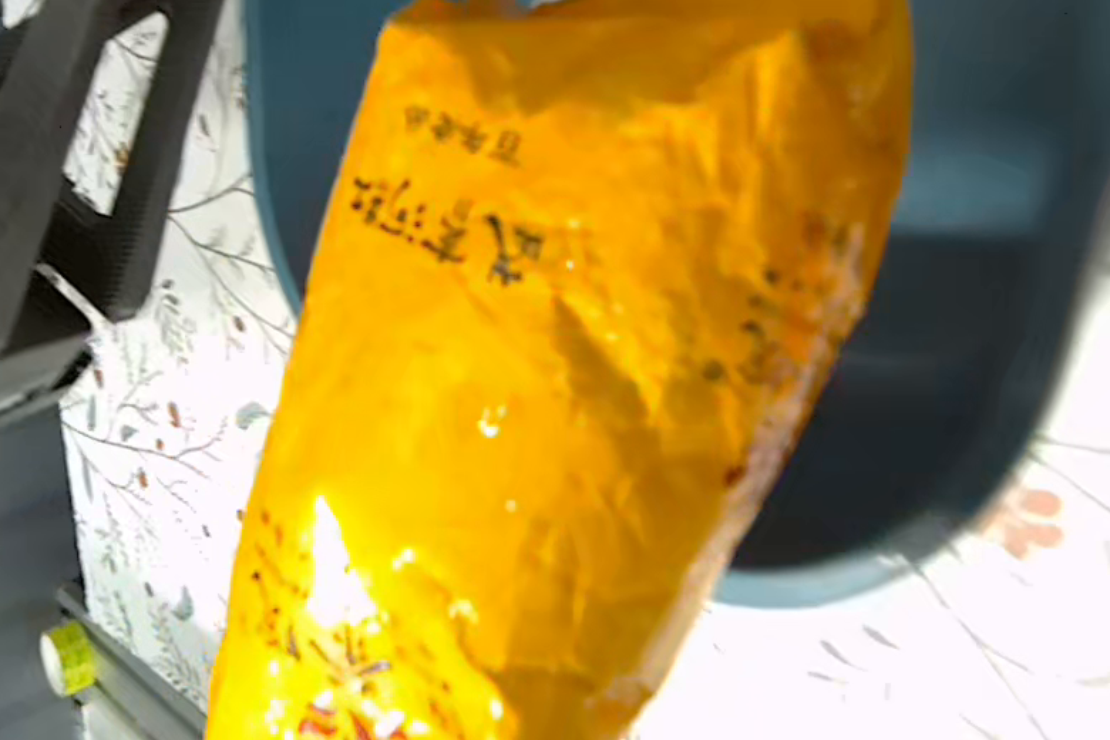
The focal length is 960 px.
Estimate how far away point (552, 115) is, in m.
0.083
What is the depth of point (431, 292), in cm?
8.6
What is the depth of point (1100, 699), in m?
0.166
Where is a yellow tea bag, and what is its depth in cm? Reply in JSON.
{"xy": [578, 359], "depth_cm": 8.0}
